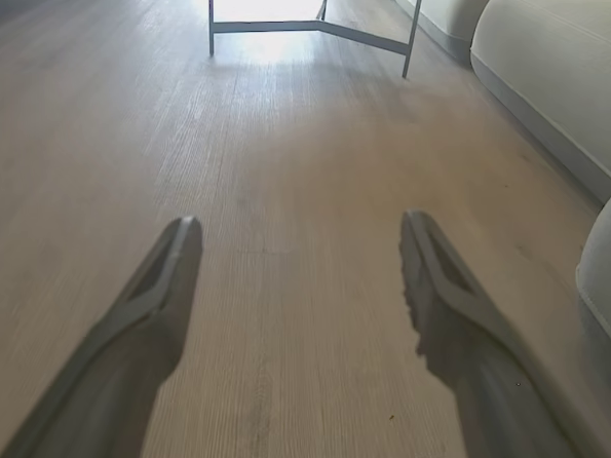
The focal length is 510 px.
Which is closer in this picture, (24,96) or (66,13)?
(24,96)

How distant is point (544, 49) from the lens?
48.35 inches

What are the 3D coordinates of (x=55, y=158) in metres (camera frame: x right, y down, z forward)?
(-0.562, -0.160, 1.121)

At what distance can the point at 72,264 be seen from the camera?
2.809 feet

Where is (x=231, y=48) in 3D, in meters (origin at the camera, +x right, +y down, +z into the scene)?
(-0.280, -0.676, 1.814)

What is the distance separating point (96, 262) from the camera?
2.834ft

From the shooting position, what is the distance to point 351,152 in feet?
4.05

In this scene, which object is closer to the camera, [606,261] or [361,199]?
[606,261]

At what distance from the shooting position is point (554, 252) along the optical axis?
968 mm

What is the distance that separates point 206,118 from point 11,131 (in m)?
0.47

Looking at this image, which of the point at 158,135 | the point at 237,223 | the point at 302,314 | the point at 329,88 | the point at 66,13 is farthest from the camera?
the point at 66,13

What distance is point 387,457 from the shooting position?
62.4 cm

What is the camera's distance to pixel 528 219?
3.443 ft

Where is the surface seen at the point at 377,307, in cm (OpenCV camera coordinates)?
(11.4, 12.2, 82.0)

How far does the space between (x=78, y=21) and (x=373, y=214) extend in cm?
164.1

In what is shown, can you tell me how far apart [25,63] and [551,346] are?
1.67 metres

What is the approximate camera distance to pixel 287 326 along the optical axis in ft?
2.55

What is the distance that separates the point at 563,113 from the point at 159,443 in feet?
3.55

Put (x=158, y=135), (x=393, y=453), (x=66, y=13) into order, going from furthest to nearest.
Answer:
(x=66, y=13)
(x=158, y=135)
(x=393, y=453)

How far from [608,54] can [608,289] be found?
2.087 ft

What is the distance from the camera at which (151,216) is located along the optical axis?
974mm

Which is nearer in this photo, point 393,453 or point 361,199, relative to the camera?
point 393,453

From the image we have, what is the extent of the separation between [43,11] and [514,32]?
1.90 m
